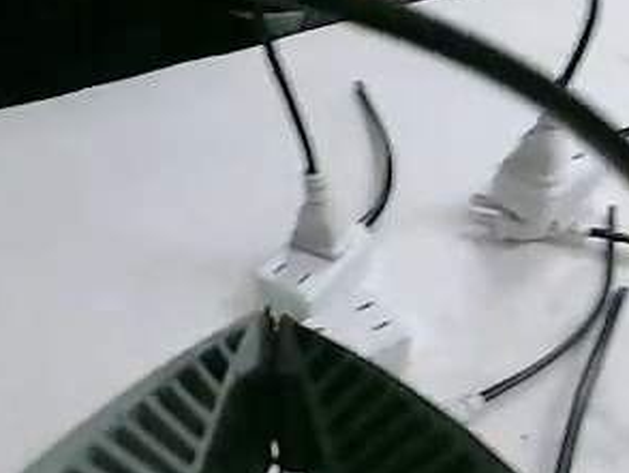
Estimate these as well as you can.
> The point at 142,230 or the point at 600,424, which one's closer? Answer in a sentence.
It's the point at 600,424.
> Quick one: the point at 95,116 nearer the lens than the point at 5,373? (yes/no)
No
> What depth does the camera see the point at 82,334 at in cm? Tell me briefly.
39.9 centimeters or so.
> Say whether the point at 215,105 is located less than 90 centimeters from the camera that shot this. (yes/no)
Yes
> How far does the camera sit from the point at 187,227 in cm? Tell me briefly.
44.4 centimeters from the camera.
